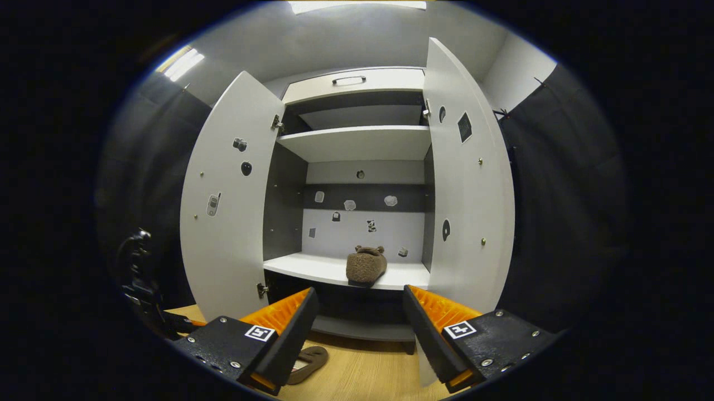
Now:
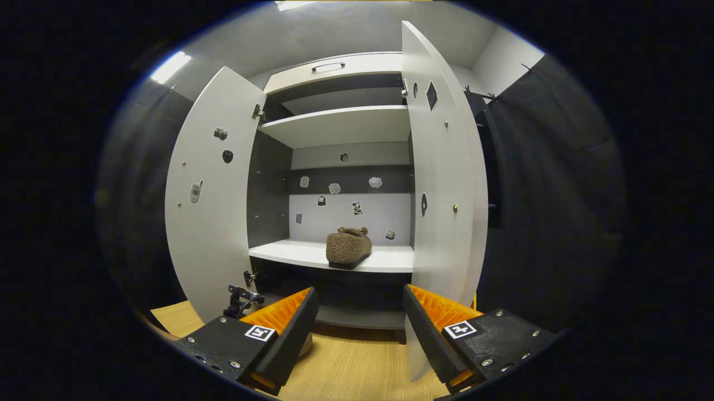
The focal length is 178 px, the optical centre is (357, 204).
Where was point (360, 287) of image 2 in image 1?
[372, 301]
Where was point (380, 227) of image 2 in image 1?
[393, 245]
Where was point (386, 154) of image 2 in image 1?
[402, 173]
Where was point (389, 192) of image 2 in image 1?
[404, 211]
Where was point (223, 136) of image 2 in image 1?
[242, 147]
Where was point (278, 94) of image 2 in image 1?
[297, 106]
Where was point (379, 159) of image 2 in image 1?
[395, 177]
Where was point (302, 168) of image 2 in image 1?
[318, 183]
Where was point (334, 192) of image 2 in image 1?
[350, 209]
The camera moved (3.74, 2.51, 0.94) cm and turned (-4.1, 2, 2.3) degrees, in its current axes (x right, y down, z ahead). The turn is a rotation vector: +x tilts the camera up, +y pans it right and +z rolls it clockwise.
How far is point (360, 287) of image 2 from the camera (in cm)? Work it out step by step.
Same point in image 1: (372, 301)
Lens distortion: too large to triangulate
Estimated depth: about 62.6 cm
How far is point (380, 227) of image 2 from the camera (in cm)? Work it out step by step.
Same point in image 1: (393, 245)
Lens distortion: small
With the camera's turn undone = (393, 245) rotated by (4.1, -2, -2.3) degrees = (387, 230)
Shift in x = 387 - 380 = 7 px, too small to triangulate
Estimated depth: about 69.7 cm
